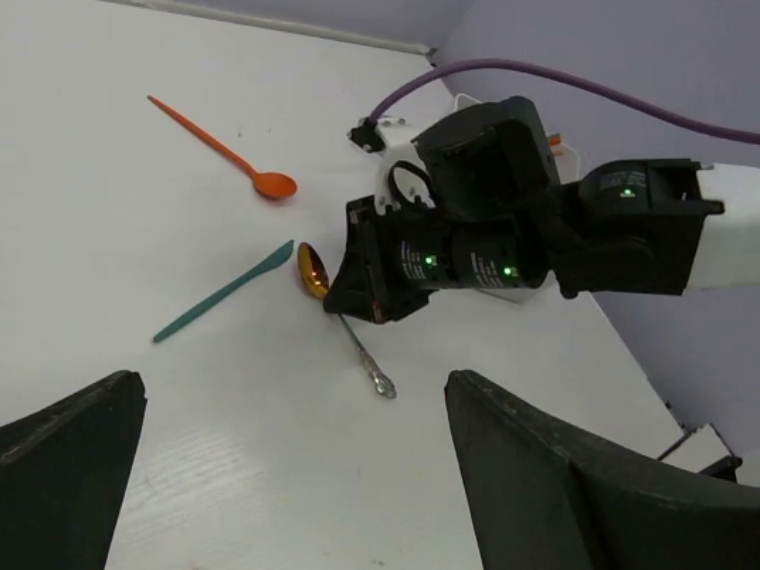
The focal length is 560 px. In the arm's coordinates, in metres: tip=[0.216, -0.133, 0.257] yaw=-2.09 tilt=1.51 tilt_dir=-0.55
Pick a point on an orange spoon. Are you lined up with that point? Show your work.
Orange spoon: at (272, 185)
Going straight down, the gripper lands at: (113, 559)
Offset right in the image: about 0.083 m
Offset up in the image: about 0.359 m
Image right, in the arm's axes = (cos(yaw), sin(yaw)) = (cos(-2.09), sin(-2.09)) = (-0.496, -0.868)
Image up, in the arm's axes = (-sin(yaw), cos(yaw)) = (0.868, -0.496)
Move = offset right * image right + offset up * image up = 0.083 * (-0.496, -0.868) + 0.359 * (0.868, -0.496) = (0.270, -0.250) m
Goal = tip + move = (0.216, -0.133) + (0.270, -0.250) = (0.486, -0.383) m
Distance to move = sqrt(0.270^2 + (-0.250)^2) = 0.368 m
Lined up (within 0.02 m)? 0.368 >= 0.02, so no
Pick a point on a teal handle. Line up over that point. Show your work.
Teal handle: at (278, 258)
Going straight down, the gripper lands at: (113, 559)
Offset right in the image: about 0.098 m
Offset up in the image: about 0.277 m
Image right, in the arm's axes = (cos(yaw), sin(yaw)) = (cos(-2.09), sin(-2.09)) = (-0.496, -0.868)
Image up, in the arm's axes = (-sin(yaw), cos(yaw)) = (0.868, -0.496)
Move = offset right * image right + offset up * image up = 0.098 * (-0.496, -0.868) + 0.277 * (0.868, -0.496) = (0.192, -0.222) m
Goal = tip + move = (0.216, -0.133) + (0.192, -0.222) = (0.408, -0.355) m
Distance to move = sqrt(0.192^2 + (-0.222)^2) = 0.294 m
Lined up before moving (within 0.02 m)? 0.294 >= 0.02, so no
